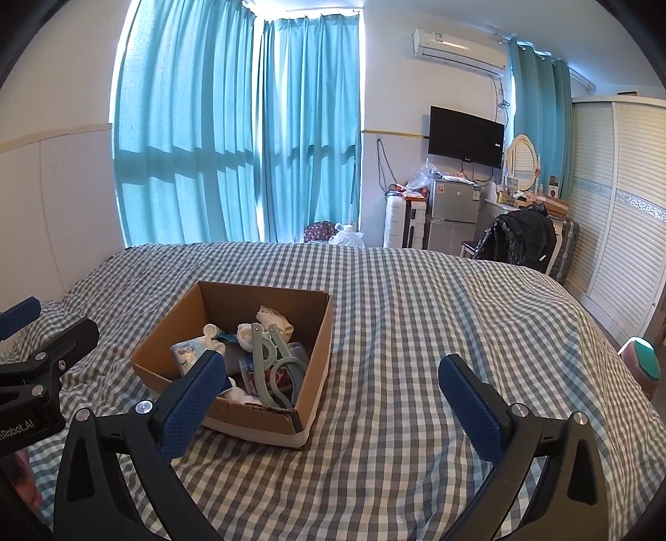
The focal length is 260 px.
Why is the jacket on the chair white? The jacket draped over the chair is actually black, not white.
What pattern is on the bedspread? It has a small checked gingham pattern in dark and light tones.
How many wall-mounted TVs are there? Just one.
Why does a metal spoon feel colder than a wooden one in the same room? Metal conducts heat away from your hand faster than wood does.
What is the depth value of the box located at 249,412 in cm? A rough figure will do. 21
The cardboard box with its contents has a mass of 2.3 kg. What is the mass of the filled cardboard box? 2.3 kg.
